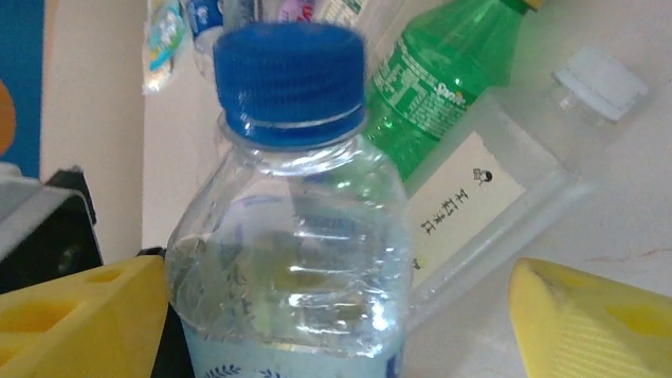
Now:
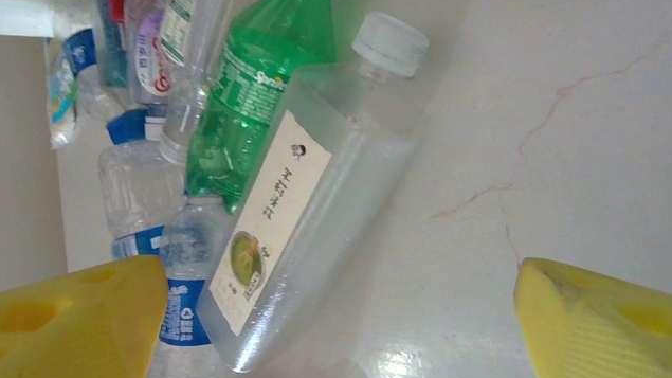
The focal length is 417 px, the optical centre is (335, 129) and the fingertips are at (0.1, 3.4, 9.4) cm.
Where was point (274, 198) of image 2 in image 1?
[439, 215]
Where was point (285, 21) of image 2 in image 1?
[471, 33]
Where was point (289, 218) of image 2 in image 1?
[454, 239]
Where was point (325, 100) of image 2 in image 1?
[524, 131]
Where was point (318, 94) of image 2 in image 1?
[515, 123]
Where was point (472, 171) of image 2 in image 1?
[653, 225]
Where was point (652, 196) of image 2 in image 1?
out of view
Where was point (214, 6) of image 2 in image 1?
[391, 4]
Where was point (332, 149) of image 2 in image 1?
[527, 184]
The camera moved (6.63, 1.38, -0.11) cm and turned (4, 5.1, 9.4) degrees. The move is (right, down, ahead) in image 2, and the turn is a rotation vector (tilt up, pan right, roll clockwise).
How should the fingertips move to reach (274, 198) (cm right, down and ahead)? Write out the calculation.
Match in image 1: (439, 215)
Lens distortion: small
Corrected for the turn = (439, 215) rotated by (-4, -5.1, -9.4) degrees = (417, 229)
Parallax in x = 417 - 274 = 143 px
Pixels from centre = 417 - 335 = 82 px
Depth = (focal length · move right - pixels from centre · move ahead) / parallax = (417 · 6.63 - 82 · (-0.11)) / 143 = (2764.71 - (-9.02)) / 143 = 2773.73 / 143 = 19.4 cm
Right of the camera = (x - centre x) · depth / focal length = (274 - 335) · 19.4 / 417 = -2.8 cm
Down from the camera = (y - centre y) · depth / focal length = (198 - 129) · 19.4 / 417 = 3.2 cm
From the fingertips = (right, down, depth) - fingertips = (-2.8, 3.2, 19.4) - (0.1, 3.4, 9.4) = (-2.9, -0.2, 10.0) cm
Between the fingers? no
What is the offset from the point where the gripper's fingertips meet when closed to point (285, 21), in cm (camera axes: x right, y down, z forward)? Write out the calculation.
Match in image 1: (471, 33)
Lens distortion: small
Corrected for the turn = (471, 33) rotated by (-4, -5.1, -9.4) degrees = (415, 48)
Parallax in x = 415 - 285 = 130 px
Pixels from centre = 415 - 335 = 80 px
Depth = (focal length · move right - pixels from centre · move ahead) / parallax = (417 · 6.63 - 80 · (-0.11)) / 130 = (2764.71 - (-8.8)) / 130 = 2773.51 / 130 = 21.3 cm
Right of the camera = (x - centre x) · depth / focal length = (285 - 335) · 21.3 / 417 = -2.6 cm
Down from the camera = (y - centre y) · depth / focal length = (21 - 129) · 21.3 / 417 = -5.5 cm
From the fingertips = (right, down, depth) - fingertips = (-2.6, -5.5, 21.3) - (0.1, 3.4, 9.4) = (-2.7, -8.9, 11.9) cm
Between the fingers? no
